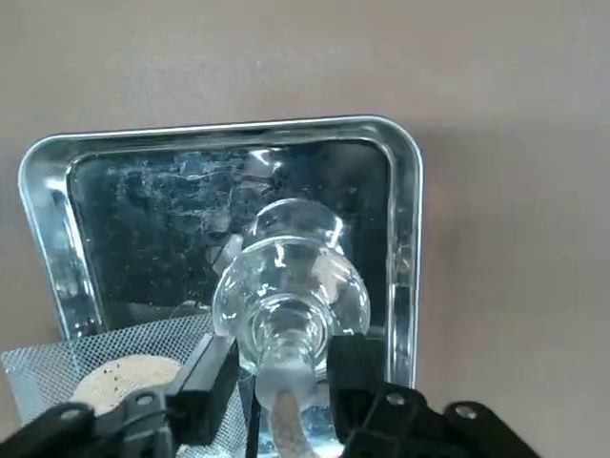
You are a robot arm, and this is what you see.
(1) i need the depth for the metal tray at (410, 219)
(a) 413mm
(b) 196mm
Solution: b
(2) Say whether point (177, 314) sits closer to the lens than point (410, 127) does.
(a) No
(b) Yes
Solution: a
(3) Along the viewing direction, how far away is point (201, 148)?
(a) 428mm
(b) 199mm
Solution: b
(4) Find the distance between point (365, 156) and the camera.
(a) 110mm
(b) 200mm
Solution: b
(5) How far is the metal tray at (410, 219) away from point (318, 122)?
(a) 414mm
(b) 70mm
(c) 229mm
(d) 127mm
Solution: b
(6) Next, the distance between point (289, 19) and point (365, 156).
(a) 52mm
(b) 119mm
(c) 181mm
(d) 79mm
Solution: d
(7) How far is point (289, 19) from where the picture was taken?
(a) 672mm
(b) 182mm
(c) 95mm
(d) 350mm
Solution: b
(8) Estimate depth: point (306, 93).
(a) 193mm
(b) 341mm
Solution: a
